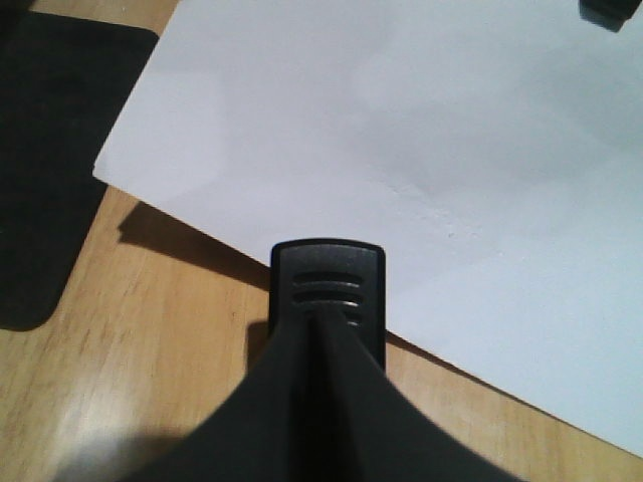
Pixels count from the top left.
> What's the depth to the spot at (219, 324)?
21.0 cm
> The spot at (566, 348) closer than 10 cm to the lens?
no
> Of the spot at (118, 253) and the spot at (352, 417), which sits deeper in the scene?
the spot at (118, 253)
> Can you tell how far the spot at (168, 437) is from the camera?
18.9 cm
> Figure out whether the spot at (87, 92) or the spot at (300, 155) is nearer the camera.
the spot at (300, 155)
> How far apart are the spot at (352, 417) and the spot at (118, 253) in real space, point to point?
17.7 cm
